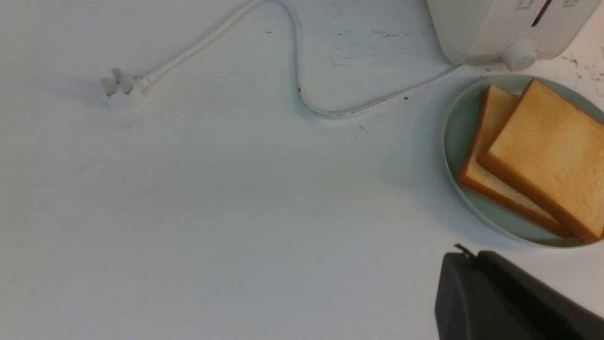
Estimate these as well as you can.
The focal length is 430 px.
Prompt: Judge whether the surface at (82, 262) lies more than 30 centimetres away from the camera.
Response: Yes.

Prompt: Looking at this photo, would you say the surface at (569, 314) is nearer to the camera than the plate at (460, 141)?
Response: Yes.

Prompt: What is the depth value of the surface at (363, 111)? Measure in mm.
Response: 436 millimetres from the camera.

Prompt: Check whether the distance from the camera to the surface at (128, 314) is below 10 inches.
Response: No.

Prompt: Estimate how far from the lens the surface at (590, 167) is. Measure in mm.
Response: Looks like 372 millimetres.

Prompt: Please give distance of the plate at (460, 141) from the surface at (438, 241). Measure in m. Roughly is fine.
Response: 0.11 metres or so.

